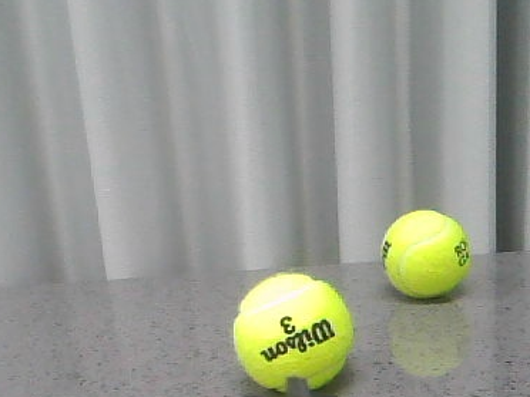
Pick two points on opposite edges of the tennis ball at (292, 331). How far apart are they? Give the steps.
True size ≈ 6.8 cm
Edges: (232, 331), (354, 331)
Size in the image = 354 - 232 = 122 px
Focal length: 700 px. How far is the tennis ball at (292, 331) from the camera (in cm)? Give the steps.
Depth = focal length × true size / size in the image = 700 × 6.8 / 122 = 39.0 cm
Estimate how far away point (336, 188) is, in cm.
66.8
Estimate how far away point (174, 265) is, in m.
0.710
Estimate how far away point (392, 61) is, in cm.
64.0
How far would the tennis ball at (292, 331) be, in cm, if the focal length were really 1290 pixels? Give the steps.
Depth = focal length × true size / size in the image = 1290 × 6.8 / 122 = 71.9 cm
